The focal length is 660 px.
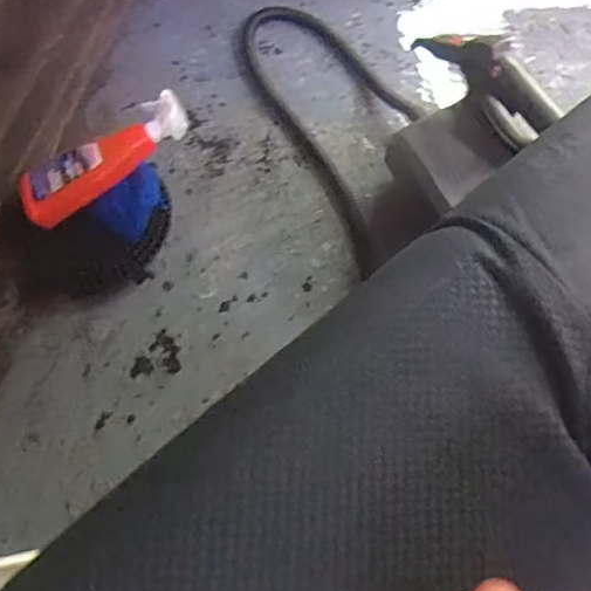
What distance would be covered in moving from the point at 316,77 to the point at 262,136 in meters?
0.18

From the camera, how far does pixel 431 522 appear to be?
407 millimetres

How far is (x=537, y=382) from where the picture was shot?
0.45m

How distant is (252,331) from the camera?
3.515 ft

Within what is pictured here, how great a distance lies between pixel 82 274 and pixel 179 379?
0.791 ft

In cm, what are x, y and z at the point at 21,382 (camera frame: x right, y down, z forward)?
(-42.4, 13.4, 102.1)

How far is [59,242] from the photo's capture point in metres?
1.06

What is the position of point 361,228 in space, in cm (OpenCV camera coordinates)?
(10.6, -10.9, 107.9)

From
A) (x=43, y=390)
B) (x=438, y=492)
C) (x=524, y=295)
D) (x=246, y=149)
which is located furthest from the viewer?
(x=246, y=149)

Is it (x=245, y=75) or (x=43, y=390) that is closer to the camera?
(x=43, y=390)

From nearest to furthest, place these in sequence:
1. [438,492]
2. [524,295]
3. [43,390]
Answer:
[438,492] → [524,295] → [43,390]

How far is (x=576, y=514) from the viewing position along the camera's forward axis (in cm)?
42.6

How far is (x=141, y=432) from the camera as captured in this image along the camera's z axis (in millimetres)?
995

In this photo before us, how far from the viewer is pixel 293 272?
112.2 centimetres

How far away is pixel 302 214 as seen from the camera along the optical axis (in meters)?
1.17

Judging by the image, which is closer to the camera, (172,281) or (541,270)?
(541,270)

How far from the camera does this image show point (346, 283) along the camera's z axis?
1.11m

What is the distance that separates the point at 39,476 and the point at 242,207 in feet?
1.79

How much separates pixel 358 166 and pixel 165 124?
1.212 ft

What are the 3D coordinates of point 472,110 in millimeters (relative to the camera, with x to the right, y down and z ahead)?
(245, -256, 922)

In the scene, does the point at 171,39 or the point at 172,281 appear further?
the point at 171,39

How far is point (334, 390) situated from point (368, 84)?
3.287 ft

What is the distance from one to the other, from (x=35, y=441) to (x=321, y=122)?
29.70 inches
